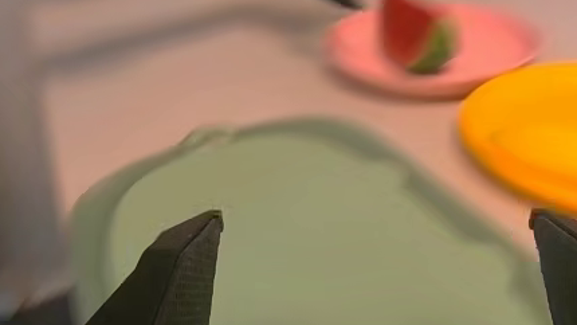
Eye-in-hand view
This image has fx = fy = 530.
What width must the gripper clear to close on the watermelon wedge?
Approximately 7.0 cm
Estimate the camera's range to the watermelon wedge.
Approximately 41.0 cm
